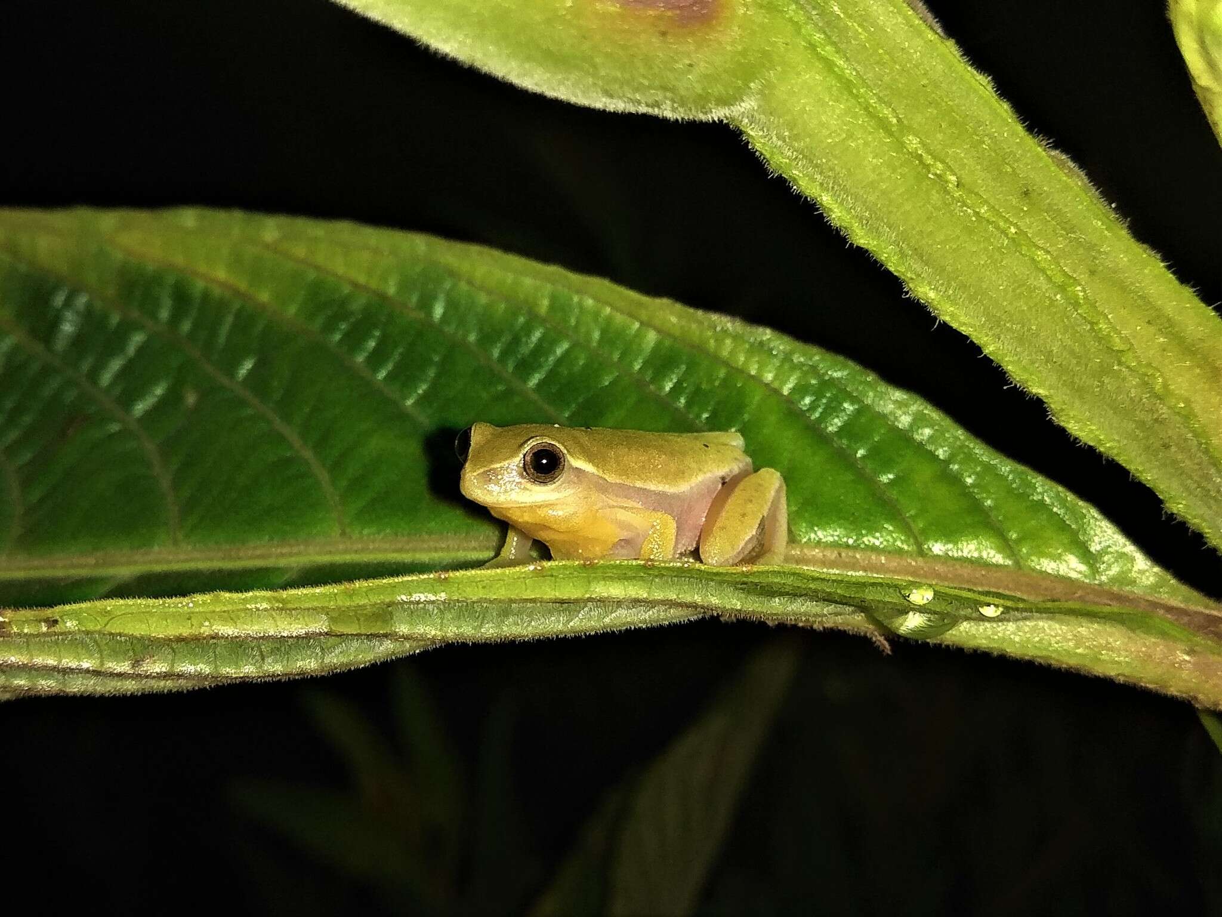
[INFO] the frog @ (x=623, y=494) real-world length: 0.9 in
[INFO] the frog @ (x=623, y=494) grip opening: 0.3 in
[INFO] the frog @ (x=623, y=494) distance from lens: 5.0 in
